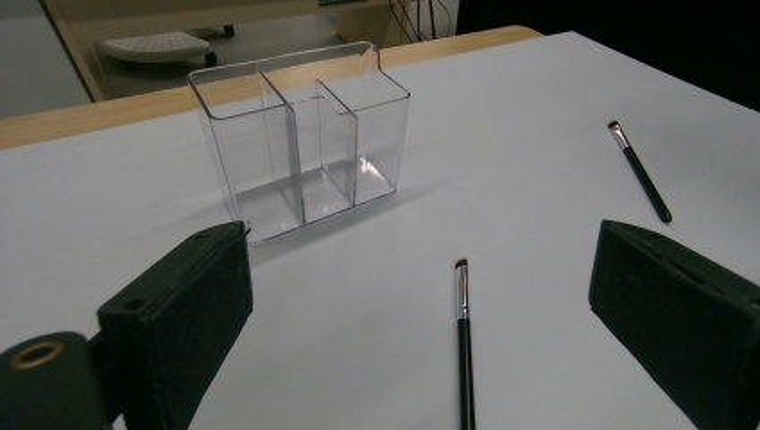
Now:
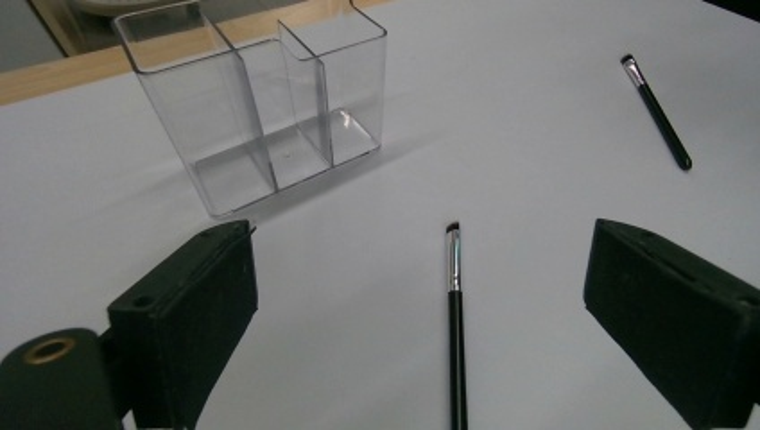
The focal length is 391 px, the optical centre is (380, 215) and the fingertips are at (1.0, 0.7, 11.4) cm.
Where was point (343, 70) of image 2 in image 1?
[368, 123]
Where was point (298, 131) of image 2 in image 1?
[323, 173]
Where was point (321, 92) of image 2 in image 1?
[352, 141]
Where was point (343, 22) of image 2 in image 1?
[369, 82]
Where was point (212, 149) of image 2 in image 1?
[247, 185]
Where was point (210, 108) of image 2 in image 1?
[253, 149]
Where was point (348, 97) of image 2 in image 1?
[369, 146]
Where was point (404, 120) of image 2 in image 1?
[418, 168]
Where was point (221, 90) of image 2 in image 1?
[263, 134]
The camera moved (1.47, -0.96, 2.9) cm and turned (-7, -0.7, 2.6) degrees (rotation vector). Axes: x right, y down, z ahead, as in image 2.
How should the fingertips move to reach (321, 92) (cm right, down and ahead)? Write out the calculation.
Match in image 1: (352, 141)
Lens distortion: small
Corrected for the turn = (352, 141) rotated by (7, 0.7, -2.6) degrees = (351, 91)
Disparity in x = 351 - 321 = 30 px
Pixels from centre = 351 - 380 = -29 px
Depth = (focal length × move right - pixels from centre × move ahead) / disparity = (391 × 1.47 - (-29) × 2.9) / 30 = (574.77 - (-84.1)) / 30 = 658.87 / 30 = 22.0 cm
Right of the camera = (x - centre x) × depth / focal length = (321 - 380) × 22.0 / 391 = -3.3 cm
Down from the camera = (y - centre y) × depth / focal length = (92 - 215) × 22.0 / 391 = -6.9 cm
Offset = (right, down, depth) - fingertips = (-3.3, -6.9, 22.0) - (1.0, 0.7, 11.4) = (-4.3, -7.6, 10.6) cm
Would the fingertips close on that exact spot? no
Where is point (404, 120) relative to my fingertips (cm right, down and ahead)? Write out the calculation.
Match in image 1: (418, 168)
Lens distortion: small, but there's too little parallax to triangulate reliably
Estimated depth ≈ 30.5 cm
Right of the camera = (x - centre x) × depth / focal length = (404 - 380) × 30.5 / 391 = 1.9 cm
Down from the camera = (y - centre y) × depth / focal length = (120 - 215) × 30.5 / 391 = -7.4 cm
Offset = (right, down, depth) - fingertips = (1.9, -7.4, 30.5) - (1.0, 0.7, 11.4) = (0.9, -8.1, 19.1) cm
Would the fingertips close on that exact spot? no
